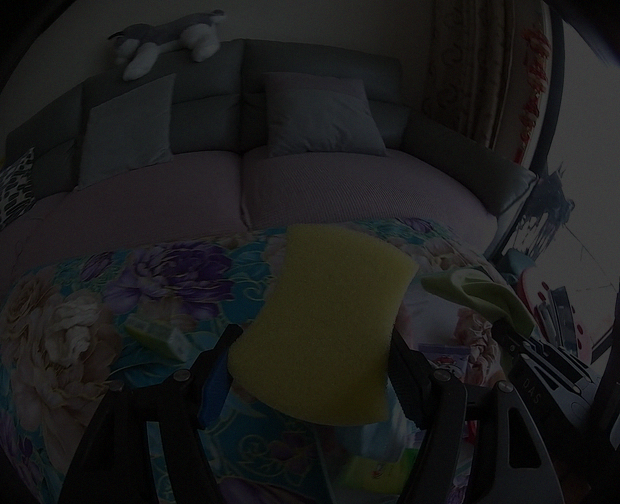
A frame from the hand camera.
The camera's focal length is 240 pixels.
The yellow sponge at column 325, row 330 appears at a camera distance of 10.0 centimeters.
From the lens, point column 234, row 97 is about 72.4 centimeters away.
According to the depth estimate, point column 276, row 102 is 64.4 centimeters from the camera.
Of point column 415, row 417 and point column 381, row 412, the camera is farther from point column 381, row 412.
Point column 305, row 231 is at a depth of 12.9 centimeters.
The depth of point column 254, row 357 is 9.2 centimeters.
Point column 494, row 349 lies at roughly 20.0 centimeters from the camera.
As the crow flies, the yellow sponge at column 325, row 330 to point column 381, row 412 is 4.6 centimeters.
